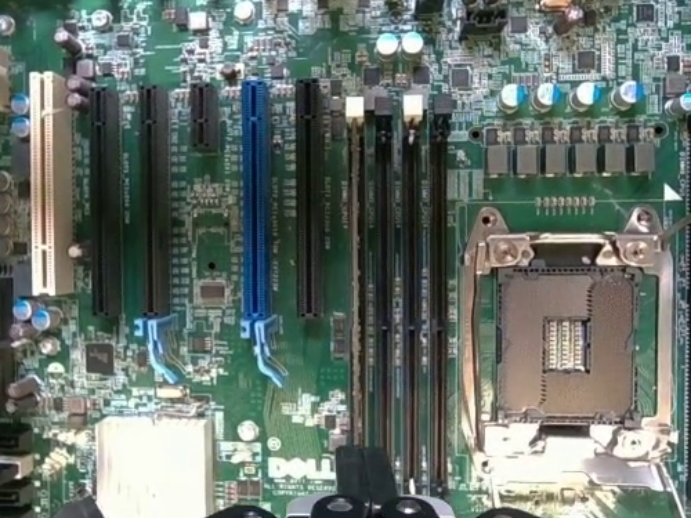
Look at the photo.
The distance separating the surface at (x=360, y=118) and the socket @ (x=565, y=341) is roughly one hundred thirteen millimetres.
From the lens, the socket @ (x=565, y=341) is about two hundred eight millimetres away.
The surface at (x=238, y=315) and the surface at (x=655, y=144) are one hundred seventy-one millimetres apart.
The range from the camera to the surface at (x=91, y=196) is two hundred eight millimetres.
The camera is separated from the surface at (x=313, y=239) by two hundred six millimetres.
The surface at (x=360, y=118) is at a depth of one hundred ninety-four millimetres.
